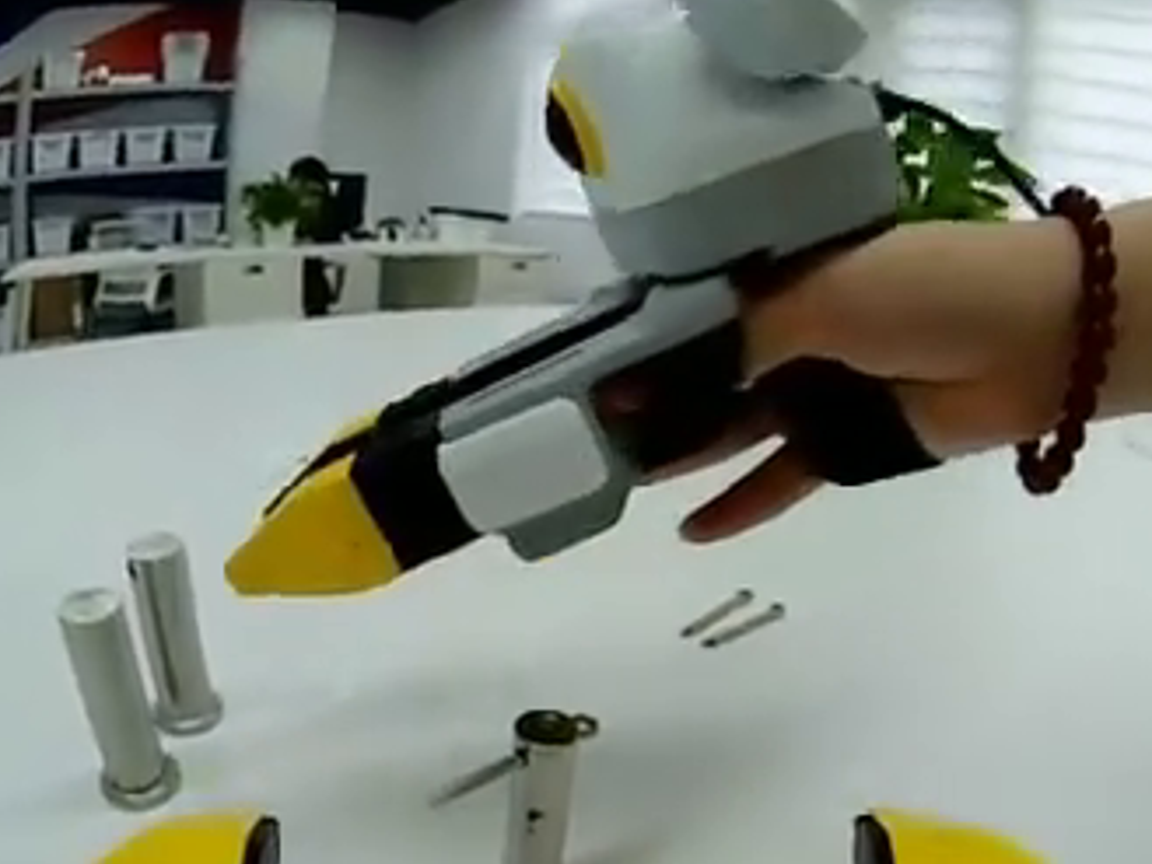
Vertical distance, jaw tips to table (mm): 64
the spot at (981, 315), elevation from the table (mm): 154
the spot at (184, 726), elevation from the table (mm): 0
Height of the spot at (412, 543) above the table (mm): 87
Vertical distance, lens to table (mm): 161
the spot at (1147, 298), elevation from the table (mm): 168
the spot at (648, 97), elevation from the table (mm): 188
